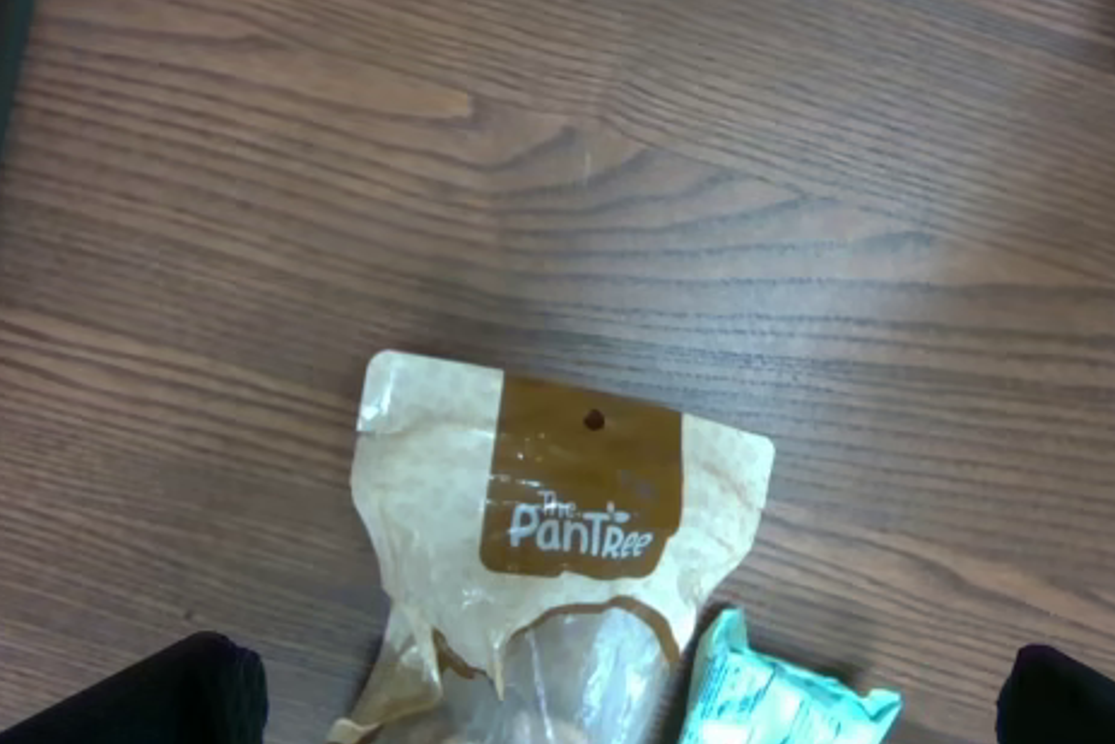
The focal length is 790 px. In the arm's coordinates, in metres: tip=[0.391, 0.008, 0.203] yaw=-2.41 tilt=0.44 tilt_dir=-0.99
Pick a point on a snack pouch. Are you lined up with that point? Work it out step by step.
Snack pouch: at (559, 502)
Spot straight below the gripper: (584, 499)
Offset right in the image ≈ -0.008 m
Offset up in the image ≈ 0.000 m
Image right, in the arm's axes = (cos(yaw), sin(yaw)) = (cos(-2.41), sin(-2.41)) = (-0.744, -0.668)
Image up, in the arm's axes = (-sin(yaw), cos(yaw)) = (0.668, -0.744)
Move = offset right · image right + offset up · image up = -0.008 · (-0.744, -0.668) + 0.000 · (0.668, -0.744) = (0.006, 0.005) m
Target = tip + move = (0.391, 0.008) + (0.006, 0.005) = (0.397, 0.013) m
Length of the move = √(0.006² + 0.005²) = 0.008 m
Lined up (within 0.02 m)? 0.008 < 0.02, so yes
